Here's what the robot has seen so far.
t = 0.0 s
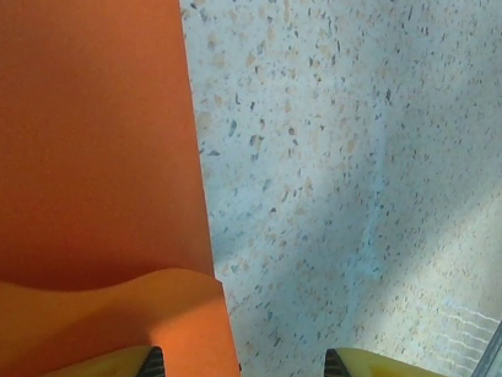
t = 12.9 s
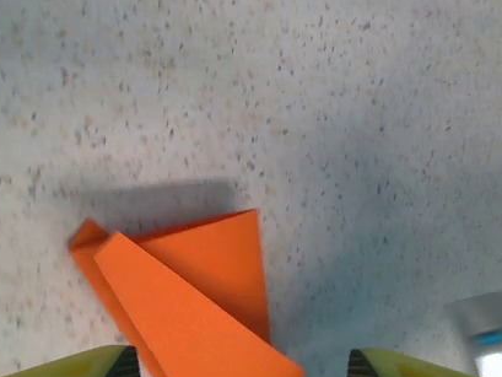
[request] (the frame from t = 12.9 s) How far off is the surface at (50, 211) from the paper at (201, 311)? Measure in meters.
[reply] 0.068 meters
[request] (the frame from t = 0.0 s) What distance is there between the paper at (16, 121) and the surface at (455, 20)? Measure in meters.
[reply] 0.185 meters
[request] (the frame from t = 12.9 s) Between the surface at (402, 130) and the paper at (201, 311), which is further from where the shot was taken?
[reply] The surface at (402, 130)
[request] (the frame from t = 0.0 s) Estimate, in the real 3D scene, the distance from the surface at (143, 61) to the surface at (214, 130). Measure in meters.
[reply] 0.024 meters
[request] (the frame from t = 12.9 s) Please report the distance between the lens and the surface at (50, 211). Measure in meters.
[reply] 0.175 meters
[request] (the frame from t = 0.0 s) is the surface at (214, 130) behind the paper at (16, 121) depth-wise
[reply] Yes
